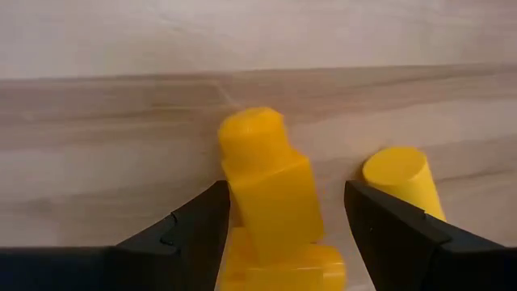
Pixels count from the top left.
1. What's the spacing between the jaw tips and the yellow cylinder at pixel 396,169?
6.2 cm.
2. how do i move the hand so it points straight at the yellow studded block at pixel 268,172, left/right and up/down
0.7 cm left / 1.4 cm up.
